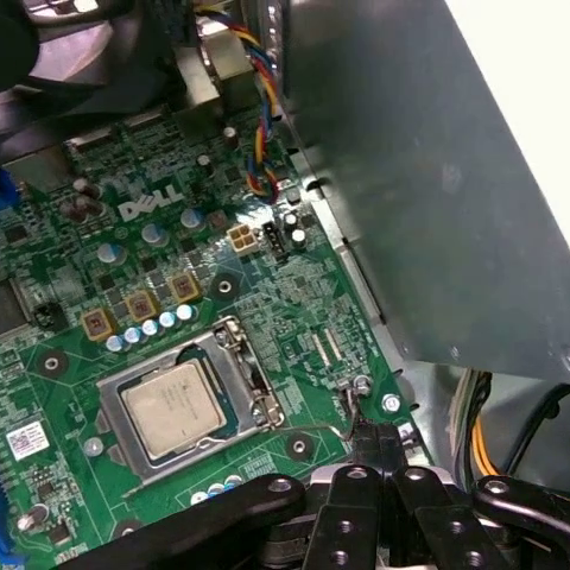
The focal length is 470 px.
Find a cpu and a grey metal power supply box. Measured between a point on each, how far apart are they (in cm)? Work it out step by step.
Cpu: at (173, 409), depth ~ 19.0 cm
Grey metal power supply box: at (511, 178), depth ~ 7.8 cm
Offset across the image ~ 11.9 cm
Depth offset = 19.0 - 7.8 = 11.2 cm
Straight-line distance = sqrt(offset across the image**2 + depth offset**2) = sqrt(11.9**2 + 11.2**2) = 16.3 cm
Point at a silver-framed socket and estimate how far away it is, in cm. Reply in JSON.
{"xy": [241, 366], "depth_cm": 19.9}
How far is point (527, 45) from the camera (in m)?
0.074
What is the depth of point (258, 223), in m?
0.207
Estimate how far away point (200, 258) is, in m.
0.203
